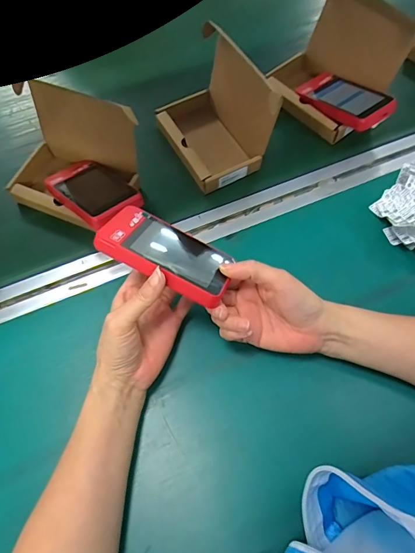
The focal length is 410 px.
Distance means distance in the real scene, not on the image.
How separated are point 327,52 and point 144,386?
501mm

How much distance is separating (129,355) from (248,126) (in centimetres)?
31.1

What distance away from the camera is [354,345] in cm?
36.8

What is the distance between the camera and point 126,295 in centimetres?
38.4

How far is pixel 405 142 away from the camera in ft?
1.81

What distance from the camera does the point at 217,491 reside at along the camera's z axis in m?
0.36

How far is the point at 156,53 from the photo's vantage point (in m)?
1.19

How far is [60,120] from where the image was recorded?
474 mm

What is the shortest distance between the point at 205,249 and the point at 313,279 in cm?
13.4

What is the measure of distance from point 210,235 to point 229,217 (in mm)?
39

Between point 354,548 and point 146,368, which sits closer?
point 354,548

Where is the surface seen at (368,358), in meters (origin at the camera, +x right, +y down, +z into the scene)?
(0.147, 0.075, 0.372)

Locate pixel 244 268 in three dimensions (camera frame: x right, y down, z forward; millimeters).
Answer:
(32, -7, 356)

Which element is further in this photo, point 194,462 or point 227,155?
point 227,155

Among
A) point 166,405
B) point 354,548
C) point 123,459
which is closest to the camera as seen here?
point 354,548

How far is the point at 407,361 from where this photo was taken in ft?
1.18

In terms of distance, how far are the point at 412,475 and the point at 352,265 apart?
21.6 cm

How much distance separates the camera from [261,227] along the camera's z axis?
48.1 centimetres

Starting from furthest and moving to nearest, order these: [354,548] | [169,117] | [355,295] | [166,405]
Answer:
1. [169,117]
2. [355,295]
3. [166,405]
4. [354,548]

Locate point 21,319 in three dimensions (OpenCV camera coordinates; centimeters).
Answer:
(-19.9, 4.7, 43.6)

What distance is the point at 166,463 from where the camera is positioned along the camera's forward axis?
1.199 feet

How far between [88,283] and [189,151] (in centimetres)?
19.9

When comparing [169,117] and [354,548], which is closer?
[354,548]
